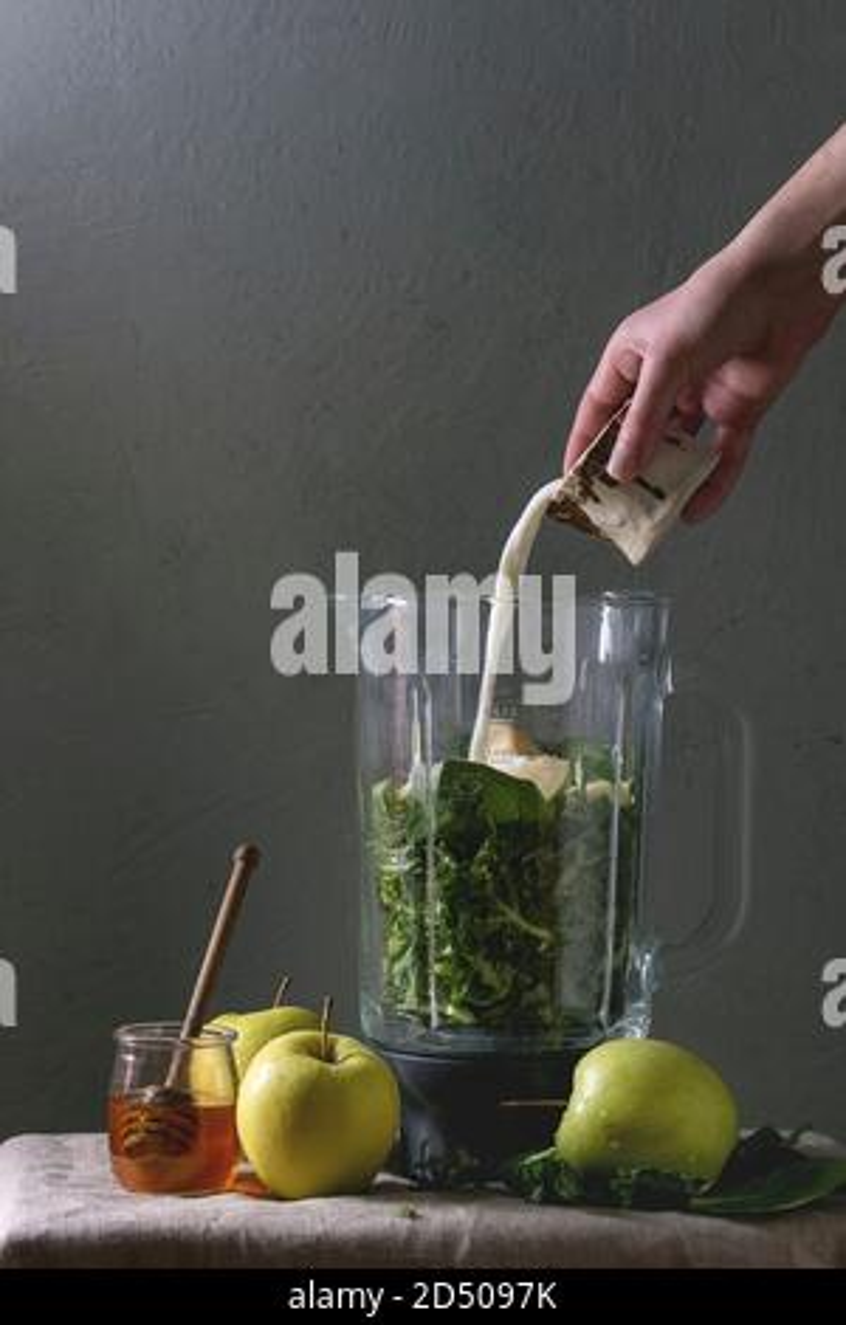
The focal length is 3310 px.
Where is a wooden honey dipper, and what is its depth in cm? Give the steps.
Pixel: (170, 1098)
Edge pixels: (148, 1154), (249, 847)
Size in the image = √((249 − 148)² + (1154 − 847)²) = 323 px
Actual size ≈ 14.6 cm
Depth = focal length × actual size ÷ size in the image = 3310 × 14.6 ÷ 323 = 149.6 cm
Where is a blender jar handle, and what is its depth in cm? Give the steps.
Pixel: (723, 827)
Edge pixels: (714, 680), (714, 959)
Size in the image = 959 − 680 = 279 px
Actual size ≈ 13.7 cm
Depth = focal length × actual size ÷ size in the image = 3310 × 13.7 ÷ 279 = 162.5 cm
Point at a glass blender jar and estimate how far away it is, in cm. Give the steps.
Pixel: (506, 869)
Edge pixels: (472, 1162), (545, 615)
Size in the image = √((545 − 472)² + (1162 − 615)²) = 552 px
Actual size ≈ 25.6 cm
Depth = focal length × actual size ÷ size in the image = 3310 × 25.6 ÷ 552 = 153.5 cm
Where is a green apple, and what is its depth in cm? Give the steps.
Pixel: (647, 1112)
Edge pixels: (568, 1103), (737, 1120)
Size in the image = √((737 − 568)² + (1120 − 1103)²) = 170 px
Actual size ≈ 7.6 cm
Depth = focal length × actual size ÷ size in the image = 3310 × 7.6 ÷ 170 = 148.0 cm
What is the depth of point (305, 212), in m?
1.778
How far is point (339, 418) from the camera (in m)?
1.779
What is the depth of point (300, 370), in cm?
177.6
